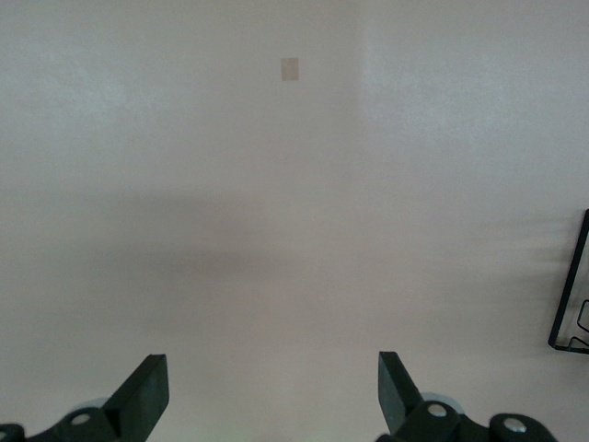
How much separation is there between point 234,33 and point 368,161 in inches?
10.12

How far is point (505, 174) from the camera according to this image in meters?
0.511

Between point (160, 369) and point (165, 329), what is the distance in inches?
19.28

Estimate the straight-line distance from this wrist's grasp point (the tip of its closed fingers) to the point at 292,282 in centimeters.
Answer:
39.9

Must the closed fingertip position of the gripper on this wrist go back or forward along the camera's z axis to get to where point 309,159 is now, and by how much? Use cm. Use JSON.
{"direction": "forward", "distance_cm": 35.5}

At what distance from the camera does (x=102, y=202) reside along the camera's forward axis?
0.548 m

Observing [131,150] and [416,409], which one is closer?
[416,409]

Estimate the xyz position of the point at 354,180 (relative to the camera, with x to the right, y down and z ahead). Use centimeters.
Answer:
(8.4, -6.6, 52.3)

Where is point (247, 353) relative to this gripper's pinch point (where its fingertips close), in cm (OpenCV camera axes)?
(-7.4, 15.2, 43.0)

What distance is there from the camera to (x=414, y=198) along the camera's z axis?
52.5cm

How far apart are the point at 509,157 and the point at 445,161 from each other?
0.294ft

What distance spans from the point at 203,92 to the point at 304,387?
0.496 metres

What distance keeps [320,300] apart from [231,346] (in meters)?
0.170

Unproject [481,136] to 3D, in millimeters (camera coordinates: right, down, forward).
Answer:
(261, -125, 501)

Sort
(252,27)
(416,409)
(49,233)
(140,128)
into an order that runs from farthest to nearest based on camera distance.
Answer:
(49,233) > (140,128) > (252,27) > (416,409)

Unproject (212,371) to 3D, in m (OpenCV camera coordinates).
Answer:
(-0.145, 0.250, 0.605)

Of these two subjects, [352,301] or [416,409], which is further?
[352,301]

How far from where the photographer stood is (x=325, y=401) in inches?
23.92

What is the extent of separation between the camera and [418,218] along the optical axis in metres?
0.531

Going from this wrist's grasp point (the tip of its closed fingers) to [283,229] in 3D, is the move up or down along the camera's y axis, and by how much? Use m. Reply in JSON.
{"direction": "up", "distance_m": 0.055}

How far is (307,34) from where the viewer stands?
48.2 cm

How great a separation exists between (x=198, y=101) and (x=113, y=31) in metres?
0.148

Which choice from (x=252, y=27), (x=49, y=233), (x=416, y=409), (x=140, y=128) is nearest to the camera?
(x=416, y=409)

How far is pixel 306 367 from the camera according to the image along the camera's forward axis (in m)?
0.595

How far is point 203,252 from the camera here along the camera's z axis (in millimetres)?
558

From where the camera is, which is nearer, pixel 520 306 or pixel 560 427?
pixel 520 306

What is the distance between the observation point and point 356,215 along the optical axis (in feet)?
1.754
